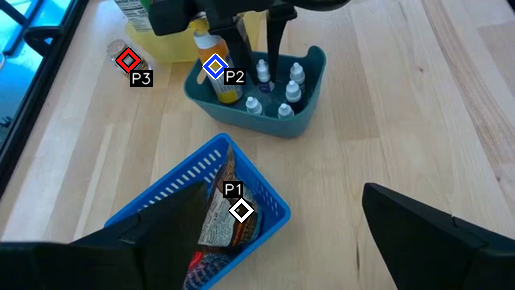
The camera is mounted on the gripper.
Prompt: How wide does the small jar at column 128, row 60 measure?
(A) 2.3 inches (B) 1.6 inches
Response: B

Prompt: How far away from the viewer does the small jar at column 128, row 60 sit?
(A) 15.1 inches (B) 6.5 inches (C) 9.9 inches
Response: A

